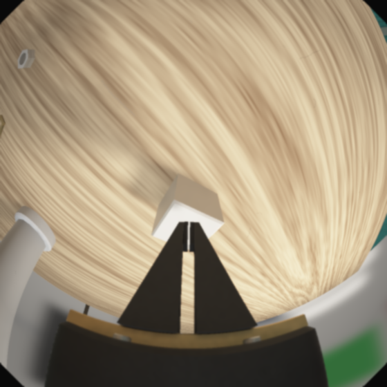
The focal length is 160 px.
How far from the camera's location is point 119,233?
0.174 metres

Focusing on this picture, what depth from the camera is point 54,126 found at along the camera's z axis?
99 mm

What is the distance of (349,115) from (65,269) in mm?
546

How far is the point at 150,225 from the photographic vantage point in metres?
0.165

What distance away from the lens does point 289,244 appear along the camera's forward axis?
195mm

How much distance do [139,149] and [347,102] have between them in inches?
8.08

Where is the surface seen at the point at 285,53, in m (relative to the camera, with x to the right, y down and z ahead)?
(0.069, -0.106, 0.073)

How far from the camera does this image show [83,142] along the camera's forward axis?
112 mm

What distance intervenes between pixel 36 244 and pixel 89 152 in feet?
0.605

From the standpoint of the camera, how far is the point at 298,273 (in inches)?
10.31

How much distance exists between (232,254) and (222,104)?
0.581ft

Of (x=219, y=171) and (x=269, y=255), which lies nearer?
(x=219, y=171)

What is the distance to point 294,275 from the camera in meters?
0.263

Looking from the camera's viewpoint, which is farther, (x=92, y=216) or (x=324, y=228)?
(x=324, y=228)

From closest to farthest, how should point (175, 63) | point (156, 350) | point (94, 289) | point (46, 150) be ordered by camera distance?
1. point (156, 350)
2. point (175, 63)
3. point (46, 150)
4. point (94, 289)

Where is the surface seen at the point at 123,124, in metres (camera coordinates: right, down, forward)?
(-0.054, -0.053, 0.106)

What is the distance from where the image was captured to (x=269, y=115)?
104 mm

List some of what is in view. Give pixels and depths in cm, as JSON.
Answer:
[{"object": "block", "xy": [187, 208], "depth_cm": 10.2}]
